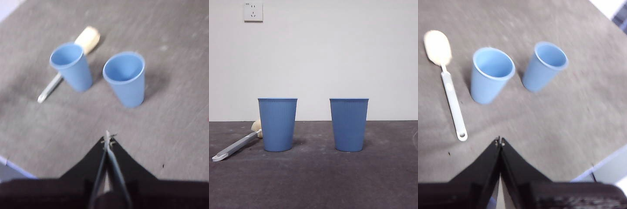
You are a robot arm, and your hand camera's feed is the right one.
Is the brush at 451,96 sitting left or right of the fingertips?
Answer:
left
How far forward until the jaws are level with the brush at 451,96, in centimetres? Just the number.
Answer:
29.1
